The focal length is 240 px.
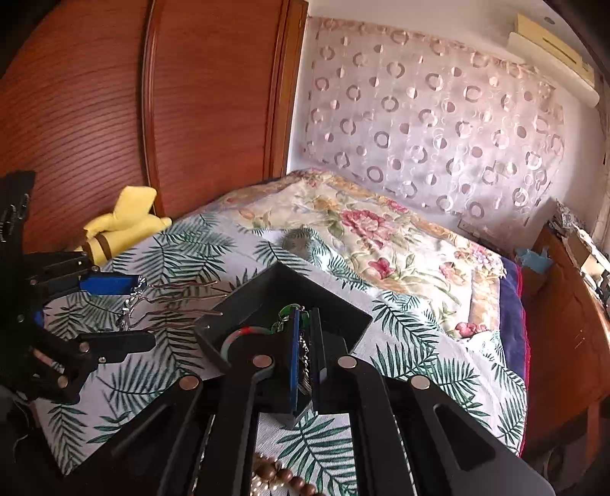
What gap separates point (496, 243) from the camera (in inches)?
59.04

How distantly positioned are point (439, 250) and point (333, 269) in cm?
60.9

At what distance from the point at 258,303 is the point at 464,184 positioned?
6.388 ft

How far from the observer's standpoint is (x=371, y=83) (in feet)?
4.922

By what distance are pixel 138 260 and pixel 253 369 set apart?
14.59 inches

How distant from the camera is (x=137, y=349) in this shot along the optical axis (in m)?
0.115

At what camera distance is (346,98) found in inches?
66.48

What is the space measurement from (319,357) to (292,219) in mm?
936

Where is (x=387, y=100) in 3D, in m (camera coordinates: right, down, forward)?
(0.685, -1.287, 1.520)

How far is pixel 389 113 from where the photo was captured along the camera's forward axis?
1572 millimetres

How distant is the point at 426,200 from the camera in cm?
178.1

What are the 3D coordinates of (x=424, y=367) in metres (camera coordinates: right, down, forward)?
(0.150, 0.136, 0.241)

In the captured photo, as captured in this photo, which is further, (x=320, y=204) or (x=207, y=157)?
(x=320, y=204)

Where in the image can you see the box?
(281,302)

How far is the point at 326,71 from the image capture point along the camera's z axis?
1.618 m

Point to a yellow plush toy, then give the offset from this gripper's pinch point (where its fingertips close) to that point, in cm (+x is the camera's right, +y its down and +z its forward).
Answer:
(122, 225), offset (-51.2, -12.6, 38.3)

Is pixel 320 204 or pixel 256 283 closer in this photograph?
pixel 256 283

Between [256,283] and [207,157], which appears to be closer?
[256,283]

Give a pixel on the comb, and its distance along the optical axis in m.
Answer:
[173, 299], 0.282 m

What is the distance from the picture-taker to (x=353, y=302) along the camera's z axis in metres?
0.316
